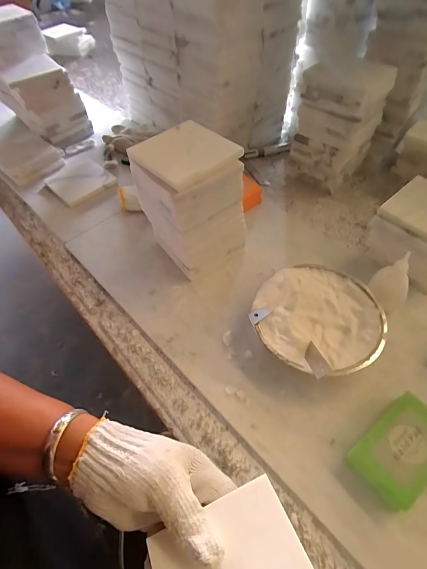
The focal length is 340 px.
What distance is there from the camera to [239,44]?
526mm

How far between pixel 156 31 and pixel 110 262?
0.424 m

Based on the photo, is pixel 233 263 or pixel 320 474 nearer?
pixel 320 474

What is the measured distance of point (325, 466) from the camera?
13.02 inches

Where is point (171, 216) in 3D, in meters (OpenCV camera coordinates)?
(-0.050, -0.081, 0.401)

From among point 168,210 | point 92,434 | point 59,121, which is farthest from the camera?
point 59,121

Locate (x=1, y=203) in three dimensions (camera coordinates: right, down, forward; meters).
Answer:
(-0.414, -0.158, 0.655)

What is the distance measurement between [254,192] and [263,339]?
10.90 inches

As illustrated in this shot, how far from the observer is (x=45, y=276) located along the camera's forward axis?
158.4 centimetres

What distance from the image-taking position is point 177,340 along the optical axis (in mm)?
432

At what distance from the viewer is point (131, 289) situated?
1.626ft

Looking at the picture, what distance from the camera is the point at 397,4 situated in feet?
1.594

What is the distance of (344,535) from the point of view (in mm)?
301

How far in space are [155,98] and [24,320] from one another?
121.3 cm

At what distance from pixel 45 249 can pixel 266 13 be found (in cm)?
52.4

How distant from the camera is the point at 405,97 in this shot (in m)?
0.540

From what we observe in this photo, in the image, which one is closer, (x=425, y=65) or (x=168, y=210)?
(x=168, y=210)

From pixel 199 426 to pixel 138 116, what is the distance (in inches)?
27.59

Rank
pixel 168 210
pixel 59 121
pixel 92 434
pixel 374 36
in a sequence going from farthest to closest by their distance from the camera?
1. pixel 59 121
2. pixel 374 36
3. pixel 168 210
4. pixel 92 434

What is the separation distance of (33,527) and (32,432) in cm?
8.0

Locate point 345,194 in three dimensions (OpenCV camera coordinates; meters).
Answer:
(0.236, -0.161, 0.601)

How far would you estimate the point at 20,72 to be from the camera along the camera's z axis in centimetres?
62.1

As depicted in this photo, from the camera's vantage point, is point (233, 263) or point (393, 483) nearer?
point (393, 483)
